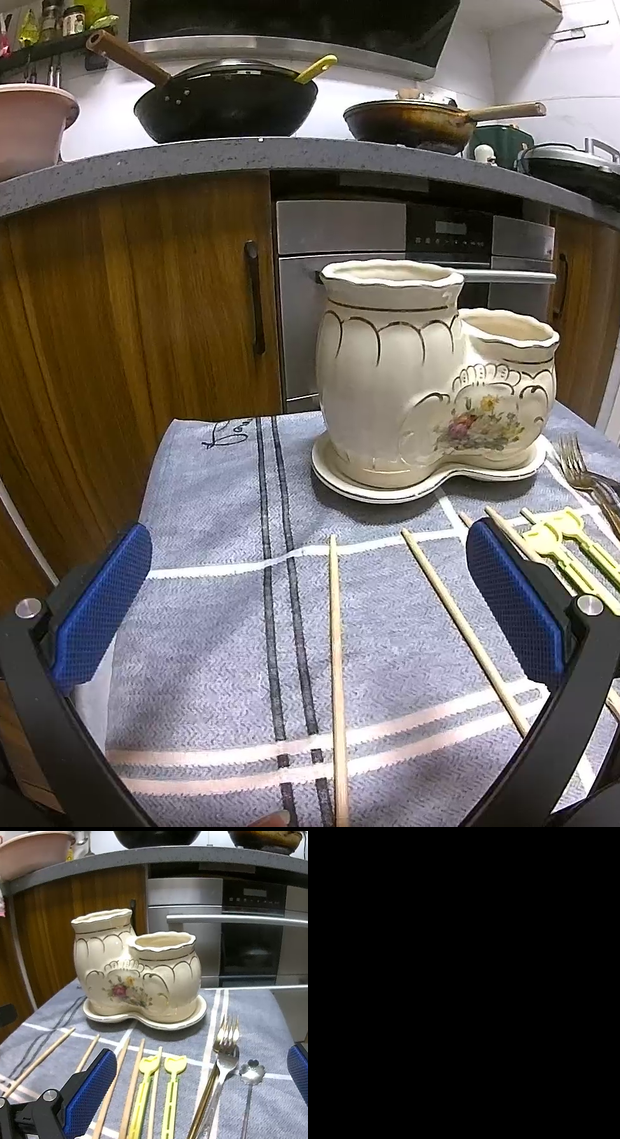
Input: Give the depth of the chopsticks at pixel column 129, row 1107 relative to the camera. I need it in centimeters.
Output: 17.9 centimetres
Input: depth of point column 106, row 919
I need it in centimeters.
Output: 23.8 centimetres
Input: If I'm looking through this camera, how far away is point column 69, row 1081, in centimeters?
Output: 8.3 centimetres
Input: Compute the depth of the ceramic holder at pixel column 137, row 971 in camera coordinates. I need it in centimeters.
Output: 24.5 centimetres
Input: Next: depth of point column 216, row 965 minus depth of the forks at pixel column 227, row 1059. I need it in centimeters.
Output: 38.2 centimetres
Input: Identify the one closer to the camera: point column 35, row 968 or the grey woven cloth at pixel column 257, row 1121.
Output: the grey woven cloth at pixel column 257, row 1121
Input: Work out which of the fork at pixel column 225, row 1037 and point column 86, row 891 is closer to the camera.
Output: the fork at pixel column 225, row 1037
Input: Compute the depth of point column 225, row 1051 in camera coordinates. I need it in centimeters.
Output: 23.2 centimetres
